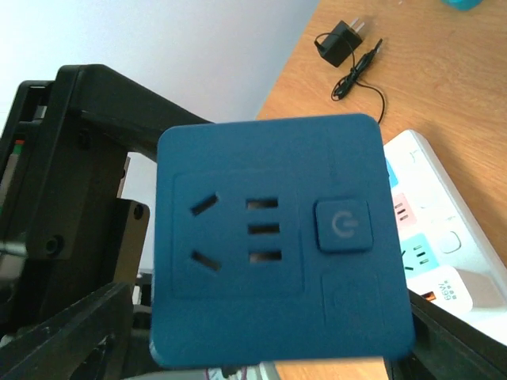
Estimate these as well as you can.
Would a sideways shift to the camera's left take the gripper away from or toward the long white power strip at pixel (442,251)?
1: toward
2: away from
Answer: 2
If a level laser beam moves downward across the image from its top, which of the long white power strip at pixel (442,251) or the plug at pixel (342,41) does it cross first?
1: the plug
2: the long white power strip
Answer: 1
In a right-to-left scan of the image, is the long white power strip at pixel (442,251) met before or after the midpoint?
1: before
2: after
Answer: 1
If rows were numbered upward starting from the bottom edge, which of the power button at pixel (344,226) or the plug at pixel (342,41) would be in a higher-numbered row?
1: the power button
2: the plug
Answer: 2
Sliding the camera sideways to get the power button at pixel (344,226) out of the shot quickest, which way should it move, right or left?
1: right
2: left
Answer: 2
A puck slides from the power button at pixel (344,226) horizontally toward the left border of the image. Will it go over the image's central vertical line?
1: no
2: yes
Answer: 2
